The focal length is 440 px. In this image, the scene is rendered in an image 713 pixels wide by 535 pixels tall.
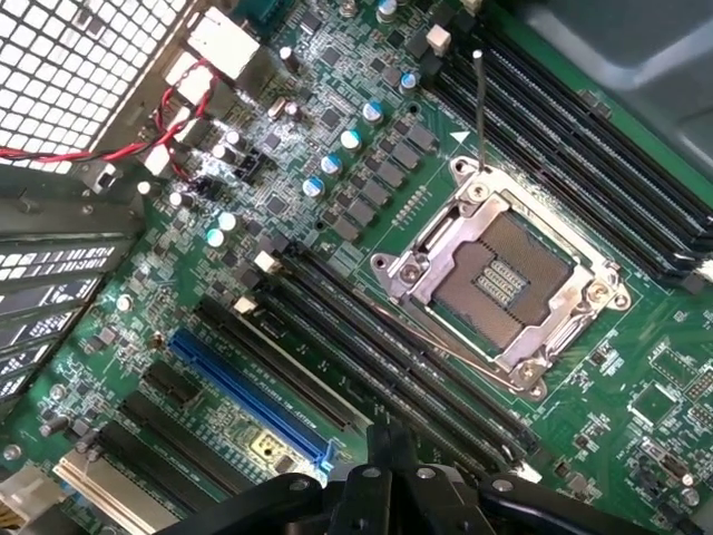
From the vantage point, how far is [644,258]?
19.0cm

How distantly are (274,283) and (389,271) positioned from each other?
0.171 ft

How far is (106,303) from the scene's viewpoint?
0.212m

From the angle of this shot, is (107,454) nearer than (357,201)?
No

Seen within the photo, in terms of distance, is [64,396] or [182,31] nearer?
[182,31]

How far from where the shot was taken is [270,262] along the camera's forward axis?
0.610 feet

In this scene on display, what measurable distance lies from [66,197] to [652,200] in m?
0.246

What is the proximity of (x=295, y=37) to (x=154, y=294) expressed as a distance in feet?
0.448

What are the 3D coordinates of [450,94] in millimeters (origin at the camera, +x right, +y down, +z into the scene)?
(41, -77, 189)

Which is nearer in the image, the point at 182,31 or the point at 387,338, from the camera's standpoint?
the point at 182,31

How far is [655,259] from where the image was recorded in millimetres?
192

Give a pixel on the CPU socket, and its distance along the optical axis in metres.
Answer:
[507, 283], 0.199 metres

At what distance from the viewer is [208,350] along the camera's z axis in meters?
0.210

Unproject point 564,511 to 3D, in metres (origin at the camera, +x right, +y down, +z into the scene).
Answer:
(0.043, 0.049, 0.089)

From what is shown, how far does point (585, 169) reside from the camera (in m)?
0.188

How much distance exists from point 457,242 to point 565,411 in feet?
0.315

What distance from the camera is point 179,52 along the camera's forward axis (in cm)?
16.9

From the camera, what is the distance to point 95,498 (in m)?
0.206
